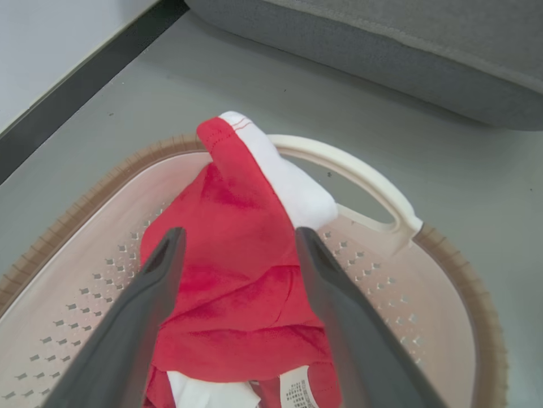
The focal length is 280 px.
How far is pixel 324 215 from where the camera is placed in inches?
5.37

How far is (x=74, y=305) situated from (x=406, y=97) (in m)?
0.463

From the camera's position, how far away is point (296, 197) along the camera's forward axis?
13.6cm

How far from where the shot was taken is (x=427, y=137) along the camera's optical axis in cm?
38.7

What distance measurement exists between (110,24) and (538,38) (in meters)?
0.476

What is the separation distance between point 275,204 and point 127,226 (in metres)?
0.110

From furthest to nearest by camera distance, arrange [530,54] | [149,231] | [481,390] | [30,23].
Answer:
[30,23] → [530,54] → [149,231] → [481,390]

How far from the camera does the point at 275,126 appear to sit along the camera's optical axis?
381 millimetres

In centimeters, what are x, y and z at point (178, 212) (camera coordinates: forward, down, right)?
(16.7, 0.6, -5.7)

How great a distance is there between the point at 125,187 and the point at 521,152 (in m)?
0.487

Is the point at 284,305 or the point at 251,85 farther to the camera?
the point at 251,85

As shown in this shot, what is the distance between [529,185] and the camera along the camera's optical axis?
371 mm

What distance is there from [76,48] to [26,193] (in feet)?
0.654

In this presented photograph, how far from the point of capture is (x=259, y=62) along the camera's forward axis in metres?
0.432

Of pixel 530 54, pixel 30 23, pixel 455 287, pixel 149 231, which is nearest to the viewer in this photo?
pixel 455 287

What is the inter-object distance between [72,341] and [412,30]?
0.390 meters

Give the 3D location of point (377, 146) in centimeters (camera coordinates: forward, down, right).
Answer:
(37.6, -7.6, 13.9)

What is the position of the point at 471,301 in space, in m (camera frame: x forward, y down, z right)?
(0.143, 0.048, 0.098)

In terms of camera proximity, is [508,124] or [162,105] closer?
[508,124]

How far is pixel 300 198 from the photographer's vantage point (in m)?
0.136

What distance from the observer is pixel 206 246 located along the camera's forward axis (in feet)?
0.489

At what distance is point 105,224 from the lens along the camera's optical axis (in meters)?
0.164

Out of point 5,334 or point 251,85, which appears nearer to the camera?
point 5,334
